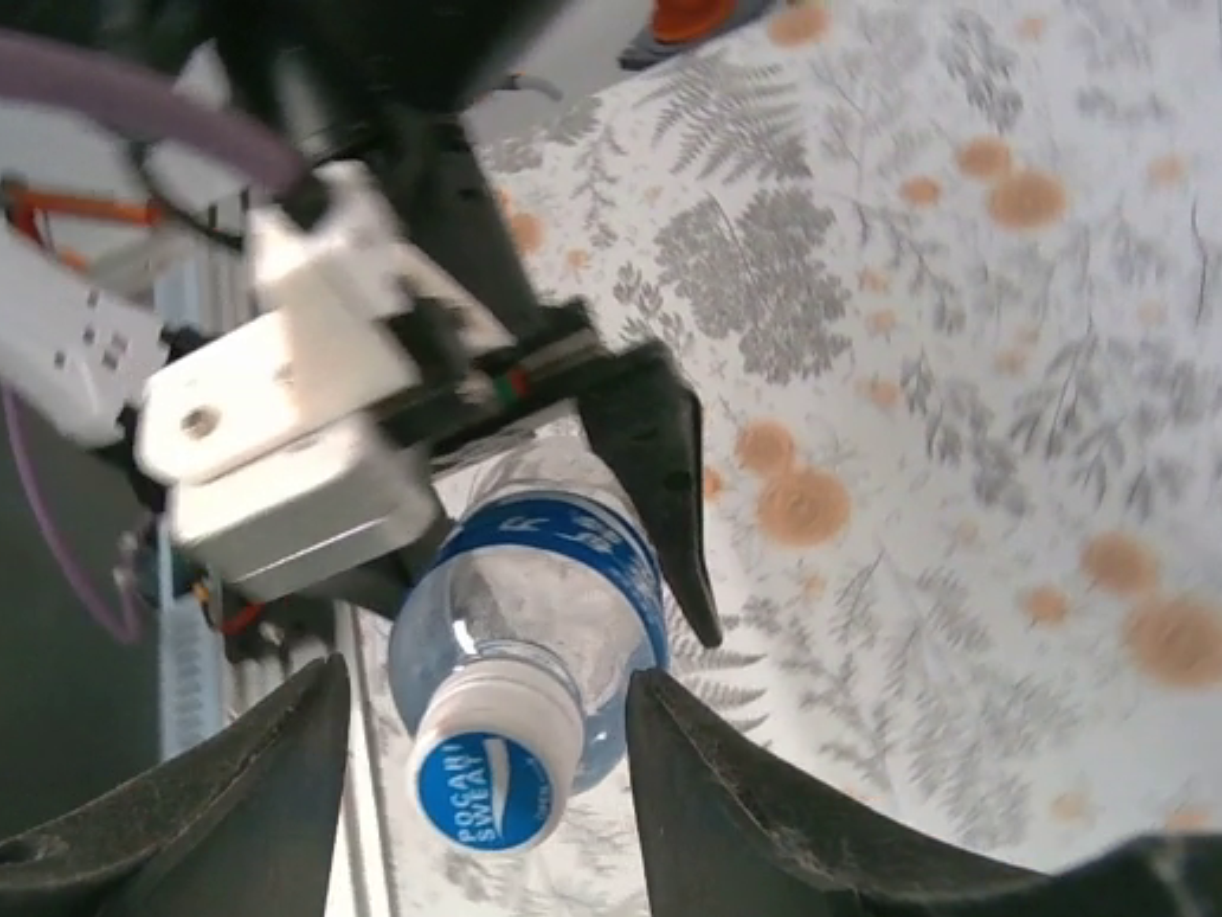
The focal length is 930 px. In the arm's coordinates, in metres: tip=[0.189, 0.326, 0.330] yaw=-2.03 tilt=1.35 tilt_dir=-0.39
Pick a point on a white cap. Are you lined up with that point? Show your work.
White cap: at (500, 735)
Spot straight below the gripper: (524, 724)
Error right in the picture ≈ -0.003 m
Error up in the picture ≈ -0.003 m
Picture right, in the arm's axes = (cos(yaw), sin(yaw)) = (cos(-2.03), sin(-2.03)) = (-0.443, -0.896)
Picture up, in the arm's axes = (-sin(yaw), cos(yaw)) = (0.896, -0.443)
Move = error right × picture right + error up × picture up = -0.003 × (-0.443, -0.896) + (-0.003) × (0.896, -0.443) = (-0.001, 0.004) m
Goal = tip + move = (0.189, 0.326) + (-0.001, 0.004) = (0.188, 0.330) m
Distance to move = √((-0.001)² + 0.004²) = 0.004 m
Lined up (within 0.02 m)? 0.004 < 0.02, so yes
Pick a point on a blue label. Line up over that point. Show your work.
Blue label: at (484, 792)
Spot straight below the gripper: (524, 724)
Error right in the picture ≈ -0.008 m
Error up in the picture ≈ -0.011 m
Picture right, in the arm's axes = (cos(yaw), sin(yaw)) = (cos(-2.03), sin(-2.03)) = (-0.443, -0.896)
Picture up, in the arm's axes = (-sin(yaw), cos(yaw)) = (0.896, -0.443)
Move = error right × picture right + error up × picture up = -0.008 × (-0.443, -0.896) + (-0.011) × (0.896, -0.443) = (-0.006, 0.012) m
Goal = tip + move = (0.189, 0.326) + (-0.006, 0.012) = (0.183, 0.338) m
Distance to move = √((-0.006)² + 0.012²) = 0.013 m
Lined up before the move (within 0.02 m)? 0.013 < 0.02, so yes
